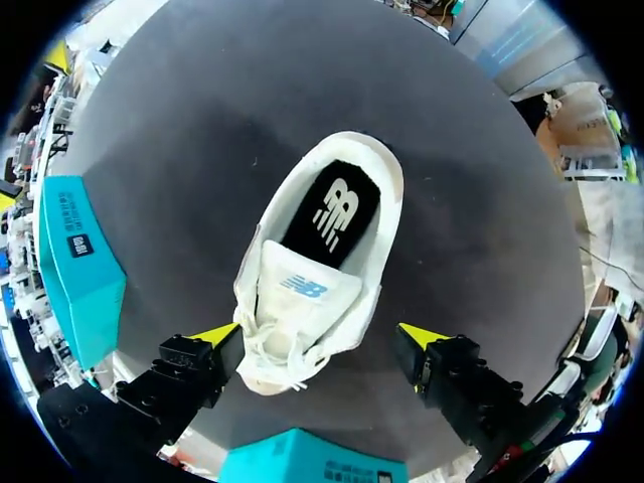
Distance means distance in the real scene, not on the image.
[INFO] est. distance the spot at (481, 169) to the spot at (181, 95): 43.1 cm
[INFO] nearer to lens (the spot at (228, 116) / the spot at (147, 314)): The spot at (228, 116)
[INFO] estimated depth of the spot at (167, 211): 23.7 cm
